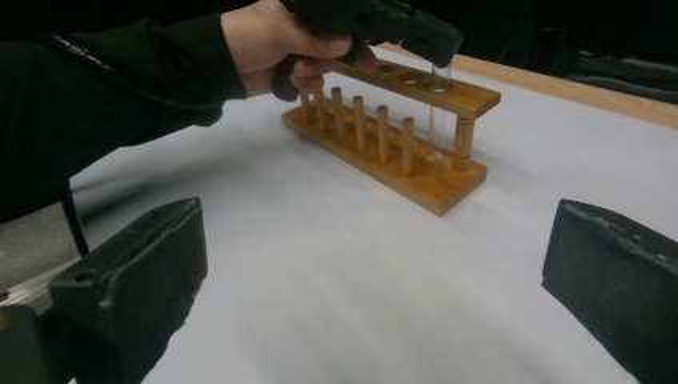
(1) Could you tell me how far apart the surface at column 328, row 220 and the surface at column 191, row 359 really are?
(1) 99 millimeters
(2) 144 millimeters
Solution: 2
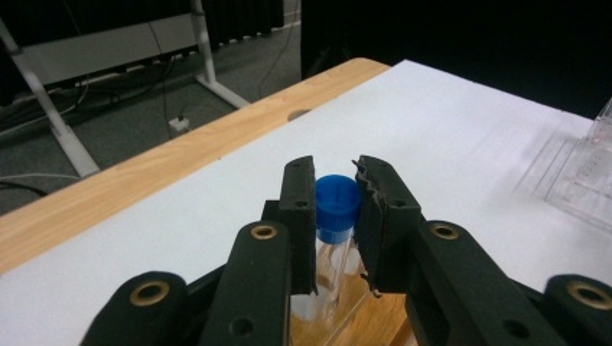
(2) Could you tell me how far apart the surface at column 199, row 32 and the blue cap near column 337, row 206 really are?
(1) 3679 millimeters
(2) 1721 millimeters
(3) 16801 millimeters
(4) 7862 millimeters
Solution: 2
